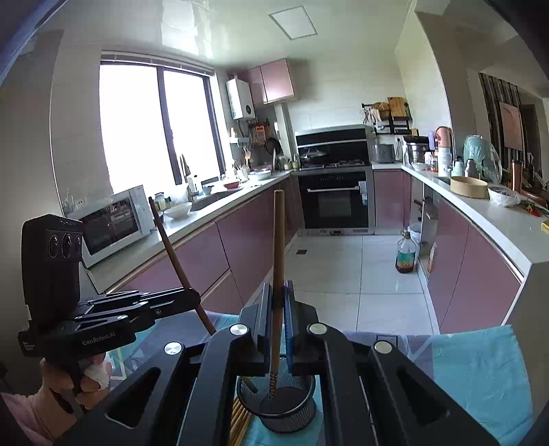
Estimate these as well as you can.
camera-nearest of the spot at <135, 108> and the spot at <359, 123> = spot at <135, 108>
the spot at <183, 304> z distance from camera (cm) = 15.8
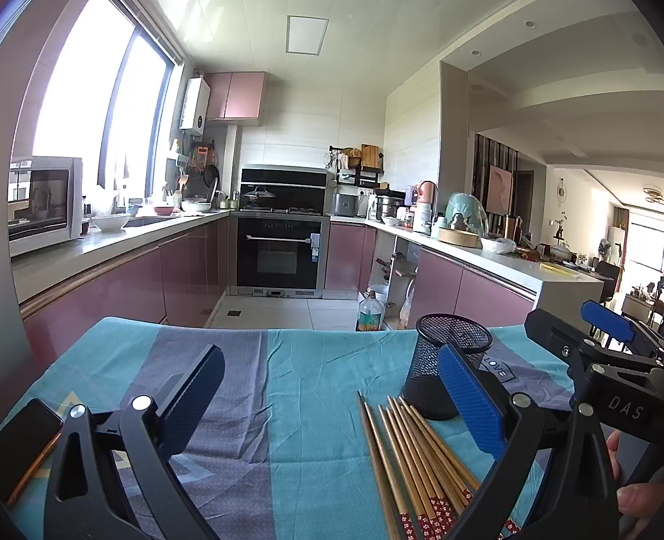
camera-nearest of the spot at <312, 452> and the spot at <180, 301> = spot at <312, 452>
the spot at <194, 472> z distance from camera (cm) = 14.5
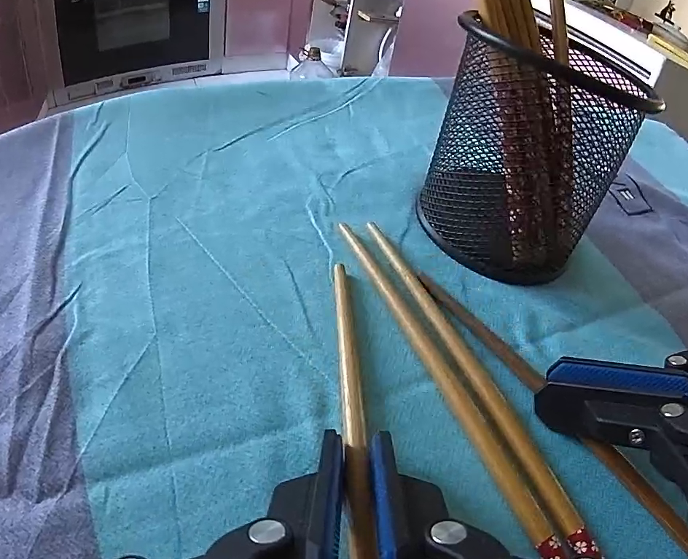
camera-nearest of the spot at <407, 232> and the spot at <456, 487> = spot at <456, 487>
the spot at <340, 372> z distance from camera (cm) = 13.8
